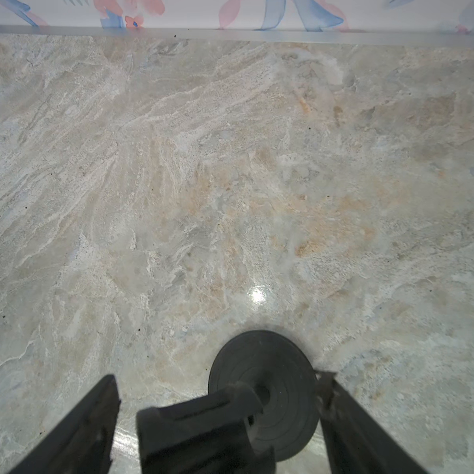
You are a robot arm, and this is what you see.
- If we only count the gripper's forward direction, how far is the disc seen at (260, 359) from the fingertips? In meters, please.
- 0.14 m
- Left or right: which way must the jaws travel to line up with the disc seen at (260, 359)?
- Right
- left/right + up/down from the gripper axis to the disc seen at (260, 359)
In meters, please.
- 0.04 m right and 0.15 m down
